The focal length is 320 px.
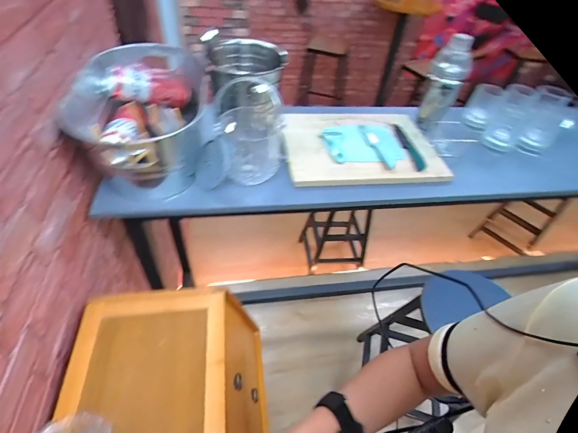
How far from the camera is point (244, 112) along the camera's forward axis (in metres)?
0.664

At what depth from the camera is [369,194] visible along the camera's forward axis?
0.659m

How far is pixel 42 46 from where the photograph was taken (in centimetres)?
47.3

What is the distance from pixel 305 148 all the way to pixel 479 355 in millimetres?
540

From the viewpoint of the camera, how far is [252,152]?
2.089 ft

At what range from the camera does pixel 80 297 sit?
21.73 inches

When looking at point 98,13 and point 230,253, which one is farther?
point 230,253

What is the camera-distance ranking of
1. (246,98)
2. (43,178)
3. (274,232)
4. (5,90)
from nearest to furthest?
(5,90), (43,178), (246,98), (274,232)

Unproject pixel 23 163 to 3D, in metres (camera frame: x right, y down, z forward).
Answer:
(-0.353, -0.070, 0.422)

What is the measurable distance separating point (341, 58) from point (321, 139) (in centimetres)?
196.1

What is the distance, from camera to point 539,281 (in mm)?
1411

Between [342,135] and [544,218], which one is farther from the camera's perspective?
[544,218]

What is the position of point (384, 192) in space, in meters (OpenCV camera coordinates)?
(0.200, -0.051, 0.668)

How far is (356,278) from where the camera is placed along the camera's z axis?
5.334 feet

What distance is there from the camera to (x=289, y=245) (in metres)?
1.843

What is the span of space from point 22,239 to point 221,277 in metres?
1.390

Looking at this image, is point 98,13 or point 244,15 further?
point 244,15

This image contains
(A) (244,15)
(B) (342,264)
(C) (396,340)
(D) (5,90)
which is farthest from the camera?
(A) (244,15)

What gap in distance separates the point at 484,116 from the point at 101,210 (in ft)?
3.236

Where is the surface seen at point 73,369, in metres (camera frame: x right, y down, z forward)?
(-0.322, 0.229, 0.476)

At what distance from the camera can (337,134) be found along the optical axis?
767 mm

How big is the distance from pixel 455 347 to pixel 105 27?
909 mm

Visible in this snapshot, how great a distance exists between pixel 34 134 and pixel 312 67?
8.553 feet
